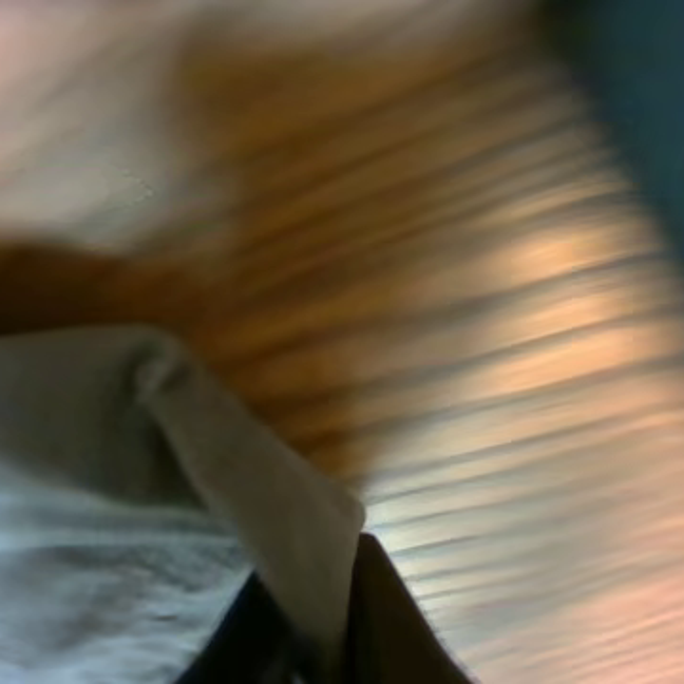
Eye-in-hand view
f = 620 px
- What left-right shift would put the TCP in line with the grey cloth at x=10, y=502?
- 5 cm left to line up with the grey cloth at x=10, y=502.
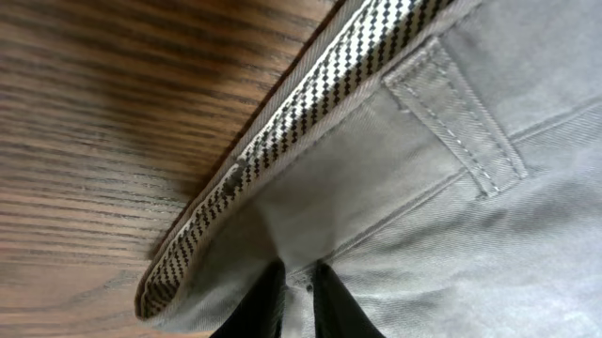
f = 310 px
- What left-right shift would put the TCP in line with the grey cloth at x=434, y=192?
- 4 cm right to line up with the grey cloth at x=434, y=192.
